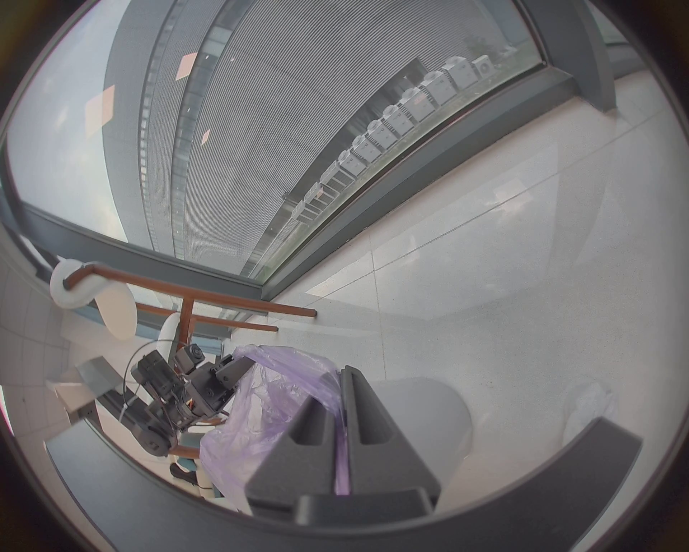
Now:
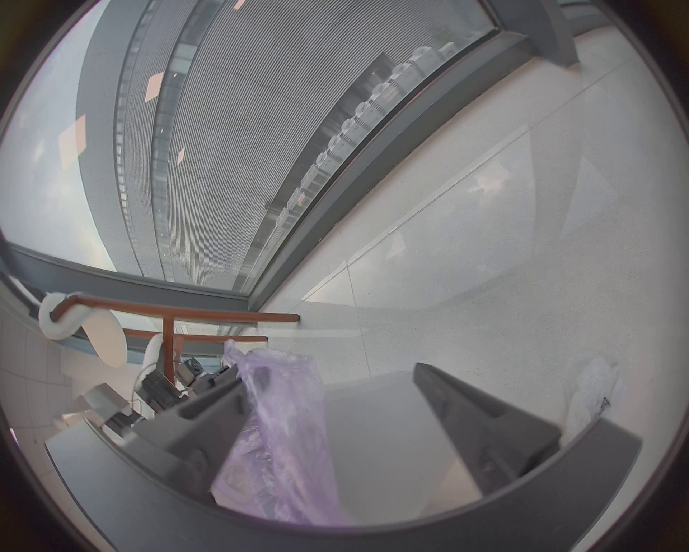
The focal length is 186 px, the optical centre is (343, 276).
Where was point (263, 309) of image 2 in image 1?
[276, 300]
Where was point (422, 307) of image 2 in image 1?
[445, 319]
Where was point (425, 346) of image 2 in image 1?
[443, 356]
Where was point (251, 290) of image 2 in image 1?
[266, 280]
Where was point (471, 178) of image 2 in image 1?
[505, 207]
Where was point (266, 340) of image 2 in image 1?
[276, 330]
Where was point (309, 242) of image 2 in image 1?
[336, 241]
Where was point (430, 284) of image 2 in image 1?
[455, 299]
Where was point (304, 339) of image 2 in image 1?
[318, 334]
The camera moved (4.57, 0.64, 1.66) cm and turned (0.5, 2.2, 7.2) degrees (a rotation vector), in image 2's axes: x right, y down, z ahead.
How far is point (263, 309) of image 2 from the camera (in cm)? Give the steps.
Same point in image 1: (276, 300)
Lens distortion: small
Without the rotation = (276, 300) rotated by (-0.5, -2.2, -7.2) degrees = (271, 311)
Disparity in x = 271 - 263 = 8 px, too small to triangulate
Estimated depth ≈ 90.9 cm
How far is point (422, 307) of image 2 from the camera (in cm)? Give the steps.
Same point in image 1: (445, 319)
Lens distortion: too large to triangulate
Estimated depth ≈ 27.7 cm
